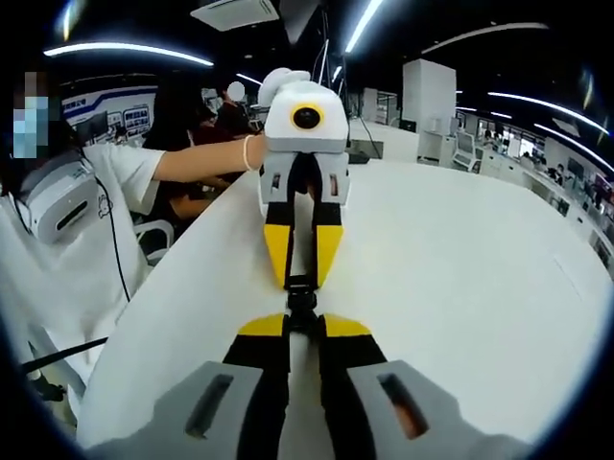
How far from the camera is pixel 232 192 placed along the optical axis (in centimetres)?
32.2

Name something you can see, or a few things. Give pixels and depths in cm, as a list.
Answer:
- buckle (303, 300): 13.6 cm

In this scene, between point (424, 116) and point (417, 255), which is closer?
point (417, 255)

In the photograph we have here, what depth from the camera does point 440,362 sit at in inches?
3.37

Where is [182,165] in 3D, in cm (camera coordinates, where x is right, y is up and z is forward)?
(-23.5, 12.1, 32.0)

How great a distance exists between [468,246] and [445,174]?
358mm

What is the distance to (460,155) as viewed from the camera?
2.337 metres

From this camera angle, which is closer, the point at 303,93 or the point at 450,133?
the point at 303,93

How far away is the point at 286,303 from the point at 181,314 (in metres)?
0.082

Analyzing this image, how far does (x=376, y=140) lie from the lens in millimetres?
1795

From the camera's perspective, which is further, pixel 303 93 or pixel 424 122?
pixel 424 122

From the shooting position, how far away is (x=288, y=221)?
0.529 ft

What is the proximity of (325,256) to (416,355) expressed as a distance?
9.9 cm

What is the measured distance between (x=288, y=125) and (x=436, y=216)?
231mm

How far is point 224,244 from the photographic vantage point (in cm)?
19.7

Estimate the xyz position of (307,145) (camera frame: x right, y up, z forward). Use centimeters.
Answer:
(0.1, 7.5, 17.2)

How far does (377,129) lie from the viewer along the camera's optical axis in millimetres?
1744

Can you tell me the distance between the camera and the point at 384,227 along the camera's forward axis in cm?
22.1
